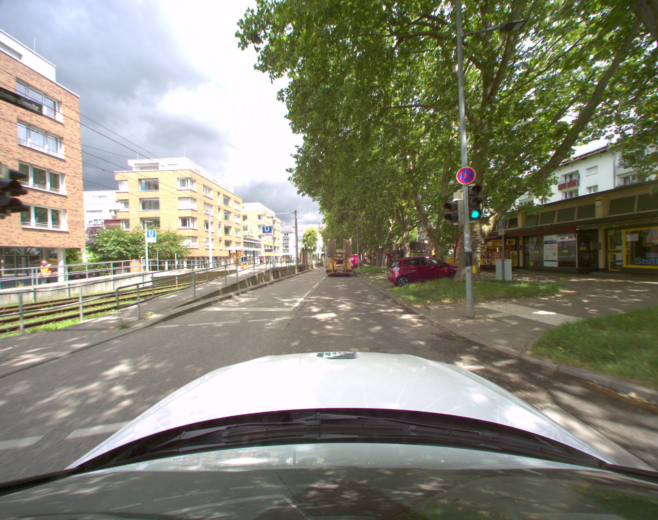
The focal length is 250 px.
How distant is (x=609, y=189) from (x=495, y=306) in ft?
35.4

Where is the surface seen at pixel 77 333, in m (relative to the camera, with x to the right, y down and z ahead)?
(-5.56, 1.60, 5.35)

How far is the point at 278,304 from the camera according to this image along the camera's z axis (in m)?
8.83

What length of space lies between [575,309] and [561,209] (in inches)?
468

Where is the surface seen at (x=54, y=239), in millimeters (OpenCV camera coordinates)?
(-20809, -1409, 18391)

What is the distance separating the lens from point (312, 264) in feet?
137

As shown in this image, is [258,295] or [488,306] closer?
[488,306]

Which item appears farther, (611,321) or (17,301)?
(17,301)

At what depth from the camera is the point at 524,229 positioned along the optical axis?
15.3 meters

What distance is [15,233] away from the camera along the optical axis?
1614cm

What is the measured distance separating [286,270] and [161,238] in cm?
1685

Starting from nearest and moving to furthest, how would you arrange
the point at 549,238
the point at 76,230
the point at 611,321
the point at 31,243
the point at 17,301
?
the point at 611,321, the point at 17,301, the point at 549,238, the point at 31,243, the point at 76,230

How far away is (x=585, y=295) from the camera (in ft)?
24.1

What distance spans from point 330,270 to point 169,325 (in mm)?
17278

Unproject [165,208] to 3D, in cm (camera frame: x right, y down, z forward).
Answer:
(-2388, -710, 3508)

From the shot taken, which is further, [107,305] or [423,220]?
[423,220]

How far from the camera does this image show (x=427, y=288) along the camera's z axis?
9851 mm

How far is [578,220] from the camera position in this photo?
40.1ft

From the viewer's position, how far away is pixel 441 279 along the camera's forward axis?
10150 mm

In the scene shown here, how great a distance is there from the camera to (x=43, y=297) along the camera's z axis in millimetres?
11701

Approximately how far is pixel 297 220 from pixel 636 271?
84.6ft

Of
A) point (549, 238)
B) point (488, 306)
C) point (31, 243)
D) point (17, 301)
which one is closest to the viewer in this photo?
point (488, 306)

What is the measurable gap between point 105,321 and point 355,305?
6.96 m
